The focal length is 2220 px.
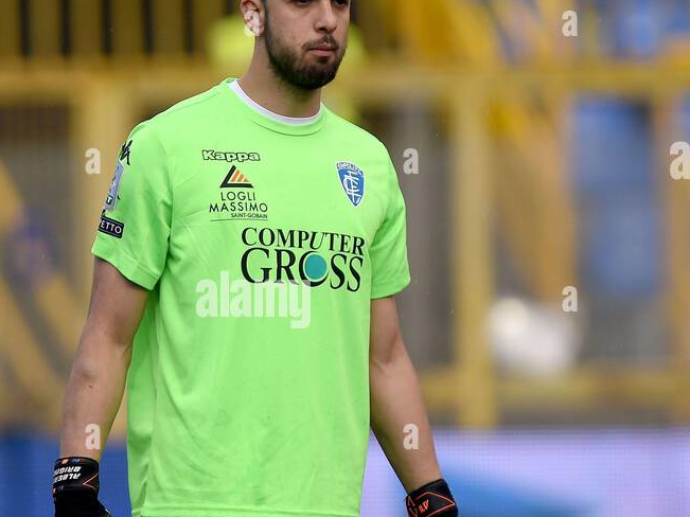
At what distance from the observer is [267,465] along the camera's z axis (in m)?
4.18

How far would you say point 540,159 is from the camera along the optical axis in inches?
399

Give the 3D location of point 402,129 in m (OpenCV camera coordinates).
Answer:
(0.26, -0.59, 10.27)

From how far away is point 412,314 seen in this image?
9.77 metres

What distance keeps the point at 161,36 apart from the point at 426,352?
10.0 feet

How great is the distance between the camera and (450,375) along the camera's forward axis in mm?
9874

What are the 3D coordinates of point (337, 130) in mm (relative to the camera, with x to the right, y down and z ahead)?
(-15, -253, 4412)

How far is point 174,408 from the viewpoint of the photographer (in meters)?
4.20

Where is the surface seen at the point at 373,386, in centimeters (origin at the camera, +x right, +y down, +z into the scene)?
(6, 26, 446)

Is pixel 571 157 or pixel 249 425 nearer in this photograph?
pixel 249 425

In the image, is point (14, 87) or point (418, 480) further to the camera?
point (14, 87)

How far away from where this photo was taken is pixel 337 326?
4267 mm

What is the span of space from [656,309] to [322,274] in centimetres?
591

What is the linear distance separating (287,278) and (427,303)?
5.60 metres

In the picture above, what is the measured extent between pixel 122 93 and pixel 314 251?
19.8 ft

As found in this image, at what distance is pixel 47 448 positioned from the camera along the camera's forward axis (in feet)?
30.8

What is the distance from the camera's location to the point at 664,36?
11849 millimetres

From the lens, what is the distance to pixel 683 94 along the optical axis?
34.2 feet

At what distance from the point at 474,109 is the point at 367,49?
1867 millimetres

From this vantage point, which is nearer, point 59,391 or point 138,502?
point 138,502

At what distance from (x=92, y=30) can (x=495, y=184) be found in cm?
298
